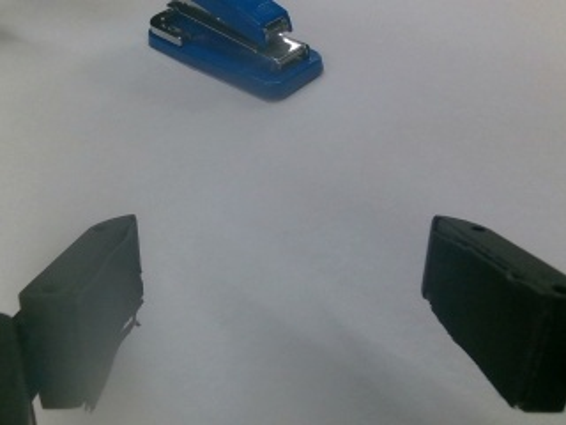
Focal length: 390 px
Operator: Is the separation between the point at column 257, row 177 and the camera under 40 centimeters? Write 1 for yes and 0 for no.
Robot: 1
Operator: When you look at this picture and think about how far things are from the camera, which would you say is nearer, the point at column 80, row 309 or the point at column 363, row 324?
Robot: the point at column 80, row 309
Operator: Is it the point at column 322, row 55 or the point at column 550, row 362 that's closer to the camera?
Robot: the point at column 550, row 362
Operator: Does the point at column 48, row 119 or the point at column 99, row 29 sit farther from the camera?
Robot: the point at column 99, row 29
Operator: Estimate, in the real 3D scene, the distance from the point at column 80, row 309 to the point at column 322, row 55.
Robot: 24 centimeters
